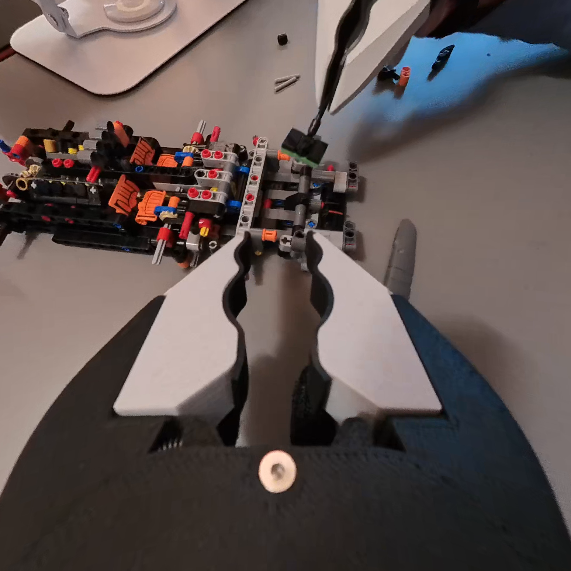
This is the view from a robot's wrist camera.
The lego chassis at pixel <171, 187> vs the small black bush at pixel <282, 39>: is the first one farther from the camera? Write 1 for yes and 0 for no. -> 0
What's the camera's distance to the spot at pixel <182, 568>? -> Around 4.2 cm
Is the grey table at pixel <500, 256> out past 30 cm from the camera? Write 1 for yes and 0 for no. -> 0
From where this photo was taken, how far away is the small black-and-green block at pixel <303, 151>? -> Around 16.4 cm
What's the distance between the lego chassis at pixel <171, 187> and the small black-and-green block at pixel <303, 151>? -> Around 9.0 cm
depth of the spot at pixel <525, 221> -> Around 20.6 cm
